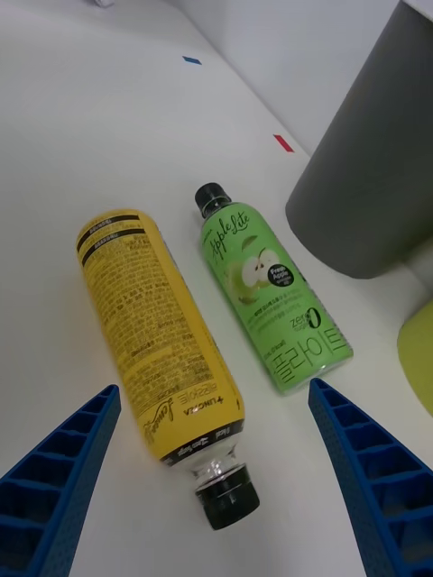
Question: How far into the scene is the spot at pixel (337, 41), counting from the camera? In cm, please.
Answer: 54.5 cm

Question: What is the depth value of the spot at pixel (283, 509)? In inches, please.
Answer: 9.2 in

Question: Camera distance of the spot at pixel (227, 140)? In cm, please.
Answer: 51.9 cm

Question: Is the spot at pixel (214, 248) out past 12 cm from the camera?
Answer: yes

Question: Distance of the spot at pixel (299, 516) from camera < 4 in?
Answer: no

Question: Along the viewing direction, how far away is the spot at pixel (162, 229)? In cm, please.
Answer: 35.0 cm

